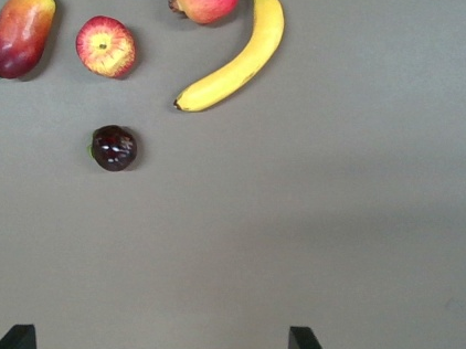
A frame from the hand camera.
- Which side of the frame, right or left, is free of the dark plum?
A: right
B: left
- A
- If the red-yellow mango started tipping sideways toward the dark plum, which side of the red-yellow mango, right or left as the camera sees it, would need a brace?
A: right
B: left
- A
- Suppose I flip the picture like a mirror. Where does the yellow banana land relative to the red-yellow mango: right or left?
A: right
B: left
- B
